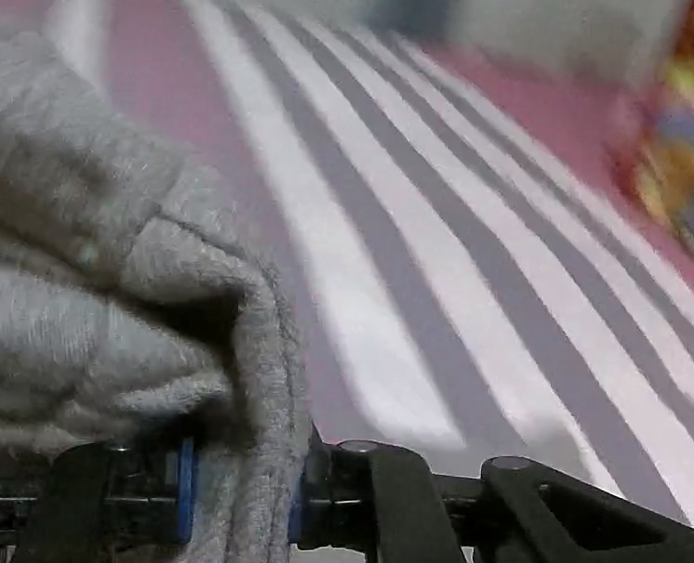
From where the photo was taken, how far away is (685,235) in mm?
818

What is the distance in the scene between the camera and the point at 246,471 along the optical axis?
0.10m

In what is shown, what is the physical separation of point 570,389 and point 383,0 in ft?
5.63

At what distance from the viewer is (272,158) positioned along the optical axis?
22.86 inches

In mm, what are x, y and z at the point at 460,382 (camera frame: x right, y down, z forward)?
(68, 60, 402)

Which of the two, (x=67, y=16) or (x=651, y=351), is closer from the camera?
(x=651, y=351)

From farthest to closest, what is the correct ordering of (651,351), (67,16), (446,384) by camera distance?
(67,16) → (651,351) → (446,384)

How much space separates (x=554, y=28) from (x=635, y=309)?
1.65 meters

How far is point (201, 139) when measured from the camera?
0.56m

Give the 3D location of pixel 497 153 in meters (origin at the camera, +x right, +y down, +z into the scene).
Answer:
(0.179, -0.147, 0.787)

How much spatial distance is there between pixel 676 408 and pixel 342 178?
33.4cm

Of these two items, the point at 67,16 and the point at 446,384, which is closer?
the point at 446,384

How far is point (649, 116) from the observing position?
37.78 inches

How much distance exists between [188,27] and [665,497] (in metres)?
0.80

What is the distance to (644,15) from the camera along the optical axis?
151.4 cm

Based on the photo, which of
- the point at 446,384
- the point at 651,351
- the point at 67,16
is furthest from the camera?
the point at 67,16

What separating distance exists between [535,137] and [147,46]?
519 mm

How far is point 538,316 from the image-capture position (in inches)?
19.61

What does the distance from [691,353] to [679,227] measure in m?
0.36

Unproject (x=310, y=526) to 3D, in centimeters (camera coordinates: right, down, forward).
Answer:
(-0.5, 3.7, 10.0)

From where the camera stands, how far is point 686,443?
16.58 inches

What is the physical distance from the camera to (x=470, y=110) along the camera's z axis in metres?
0.91
